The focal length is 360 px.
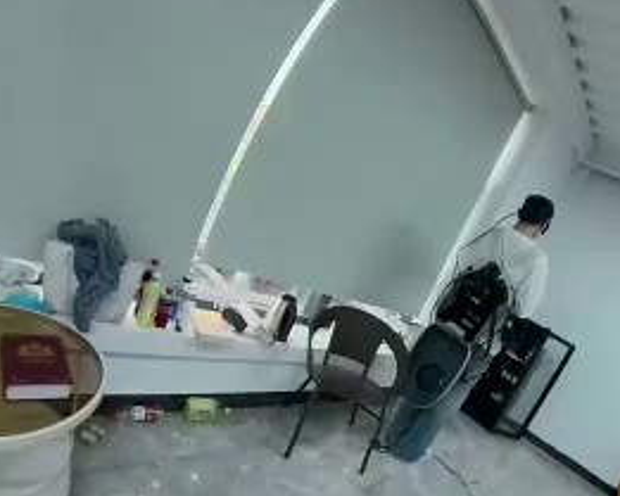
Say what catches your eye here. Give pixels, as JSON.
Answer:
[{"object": "book", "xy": [34, 369]}]

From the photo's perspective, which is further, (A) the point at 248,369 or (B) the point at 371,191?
(B) the point at 371,191

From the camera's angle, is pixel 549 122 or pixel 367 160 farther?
pixel 549 122

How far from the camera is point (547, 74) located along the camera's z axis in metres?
2.245

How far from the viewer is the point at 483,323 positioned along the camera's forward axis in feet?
4.514

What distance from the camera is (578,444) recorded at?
205.3cm

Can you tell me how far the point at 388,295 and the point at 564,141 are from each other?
2099 millimetres

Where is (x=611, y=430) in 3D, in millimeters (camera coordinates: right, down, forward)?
(2312, 1408, 1900)

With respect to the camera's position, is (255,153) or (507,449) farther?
(507,449)

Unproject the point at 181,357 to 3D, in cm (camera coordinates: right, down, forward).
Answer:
(-56.5, 43.5, 159.1)

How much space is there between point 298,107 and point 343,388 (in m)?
1.314

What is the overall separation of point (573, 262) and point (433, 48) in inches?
84.87

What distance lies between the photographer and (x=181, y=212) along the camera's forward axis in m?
1.605

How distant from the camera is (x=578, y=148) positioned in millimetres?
2756

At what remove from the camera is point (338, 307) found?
1.902 m

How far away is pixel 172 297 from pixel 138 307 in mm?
137

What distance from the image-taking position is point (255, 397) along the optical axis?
185.8 centimetres

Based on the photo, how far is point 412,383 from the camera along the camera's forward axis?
5.232 feet
